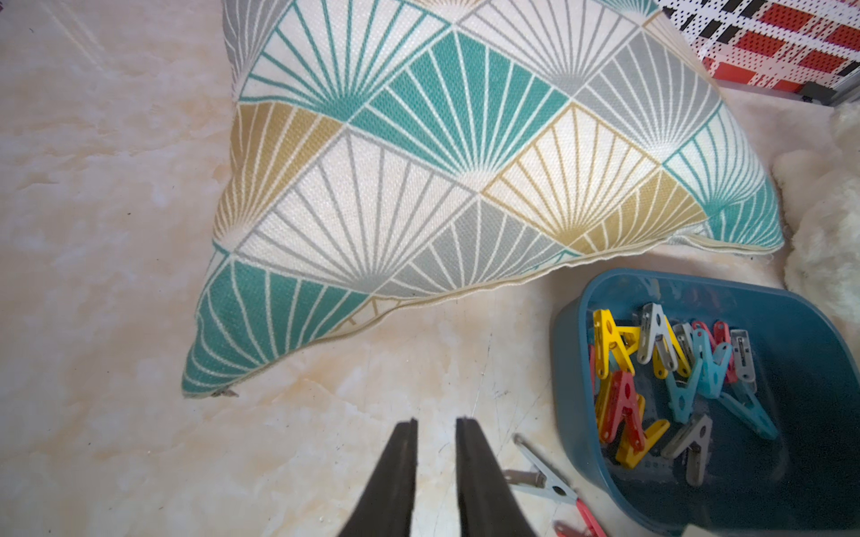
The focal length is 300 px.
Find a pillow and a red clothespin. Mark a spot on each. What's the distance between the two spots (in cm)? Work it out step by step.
Pillow: at (464, 146), depth: about 15.5 cm
Red clothespin: at (622, 409), depth: about 24.9 cm
Difference across the image: about 21.9 cm
Depth difference = 24.9 - 15.5 = 9.4 cm
Straight-line distance = sqrt(difference across the image^2 + depth difference^2) = sqrt(21.9^2 + 9.4^2) = 23.8 cm
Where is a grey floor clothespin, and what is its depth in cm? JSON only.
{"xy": [691, 439], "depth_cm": 26.0}
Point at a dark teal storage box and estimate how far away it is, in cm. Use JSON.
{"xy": [784, 485], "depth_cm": 26.4}
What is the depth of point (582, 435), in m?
0.21
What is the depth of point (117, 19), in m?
0.33
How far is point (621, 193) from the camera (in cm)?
18.7
